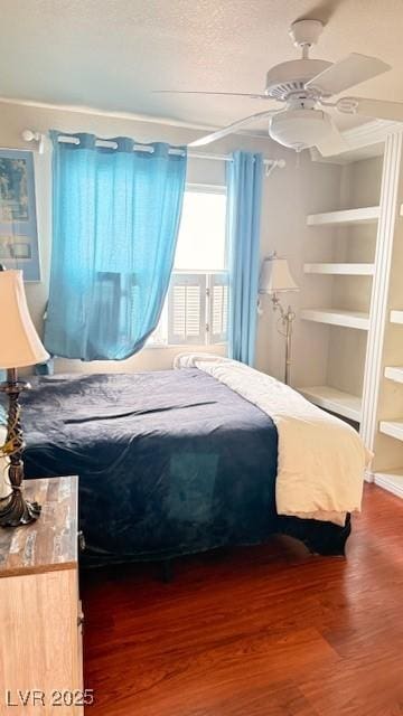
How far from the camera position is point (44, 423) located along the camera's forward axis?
7.66 ft

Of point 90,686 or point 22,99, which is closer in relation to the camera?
point 90,686

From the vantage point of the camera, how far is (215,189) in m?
3.77

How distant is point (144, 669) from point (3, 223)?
2729mm

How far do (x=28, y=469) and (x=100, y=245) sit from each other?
179cm

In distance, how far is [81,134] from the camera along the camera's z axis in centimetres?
320

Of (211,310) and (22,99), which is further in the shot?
(211,310)

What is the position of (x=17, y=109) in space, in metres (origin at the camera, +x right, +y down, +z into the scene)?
(-1.20, -1.63, 3.19)

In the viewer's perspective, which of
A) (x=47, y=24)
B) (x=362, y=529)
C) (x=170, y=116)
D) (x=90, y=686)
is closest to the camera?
(x=90, y=686)

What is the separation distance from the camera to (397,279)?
10.7 feet

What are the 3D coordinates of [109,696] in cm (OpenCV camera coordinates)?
(-32, 116, 168)

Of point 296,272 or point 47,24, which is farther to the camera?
point 296,272

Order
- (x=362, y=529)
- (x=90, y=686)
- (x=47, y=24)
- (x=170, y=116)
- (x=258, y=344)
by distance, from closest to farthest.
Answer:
(x=90, y=686), (x=47, y=24), (x=362, y=529), (x=170, y=116), (x=258, y=344)

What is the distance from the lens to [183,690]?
5.59 feet

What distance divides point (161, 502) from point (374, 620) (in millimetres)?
1031

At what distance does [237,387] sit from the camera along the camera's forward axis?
9.66ft

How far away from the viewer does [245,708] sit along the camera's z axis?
1.64m

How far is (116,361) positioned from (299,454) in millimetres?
1786

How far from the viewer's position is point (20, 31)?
6.98 ft

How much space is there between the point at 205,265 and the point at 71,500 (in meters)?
2.56

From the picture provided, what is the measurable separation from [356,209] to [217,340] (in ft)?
4.82

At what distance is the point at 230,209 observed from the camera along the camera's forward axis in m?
3.74

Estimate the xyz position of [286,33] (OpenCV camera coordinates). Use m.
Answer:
(0.36, -1.38, 2.07)
